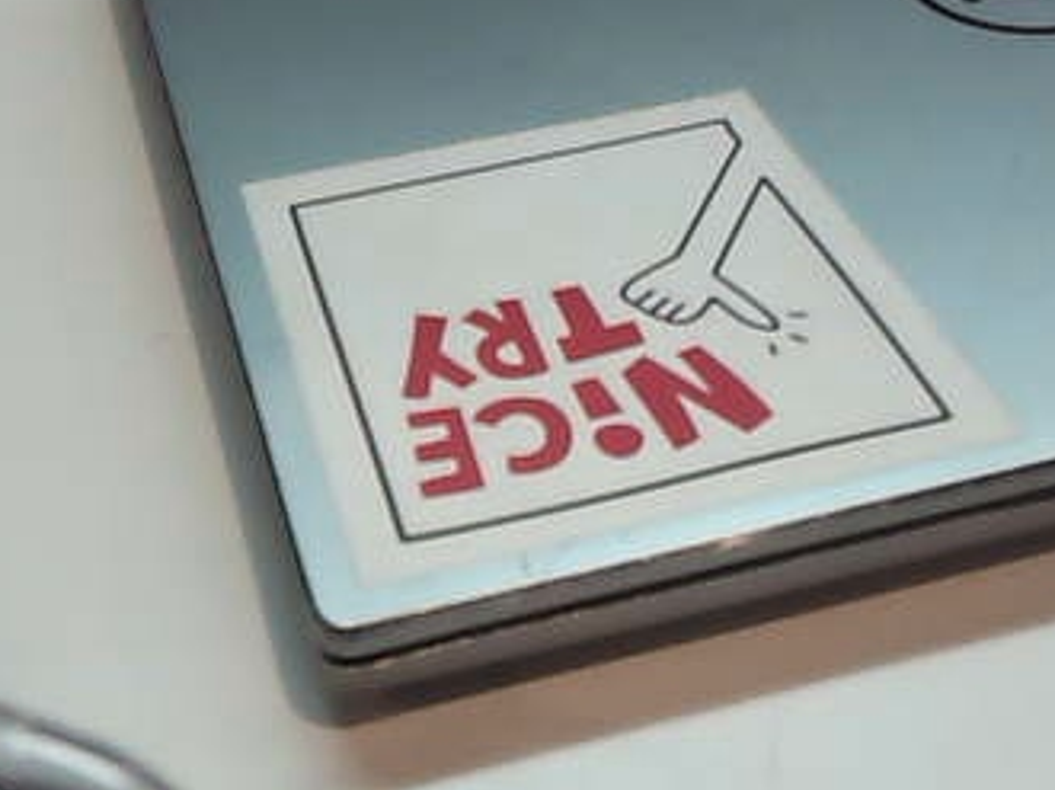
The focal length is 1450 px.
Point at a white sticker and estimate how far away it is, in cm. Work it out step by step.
Position in the image: (561, 334)
Endpoints: (298, 386), (884, 265)
Span in pixels = sqrt((884 - 298)^2 + (386 - 265)^2) = 598 px
True span: about 8.9 cm
Depth = focal length * true span / span in pixels = 1450 * 8.9 / 598 = 21.6 cm
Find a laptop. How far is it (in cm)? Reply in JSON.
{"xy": [752, 199], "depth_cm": 23.1}
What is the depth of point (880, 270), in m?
0.217
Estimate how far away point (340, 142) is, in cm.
24.9
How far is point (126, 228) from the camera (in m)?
0.270
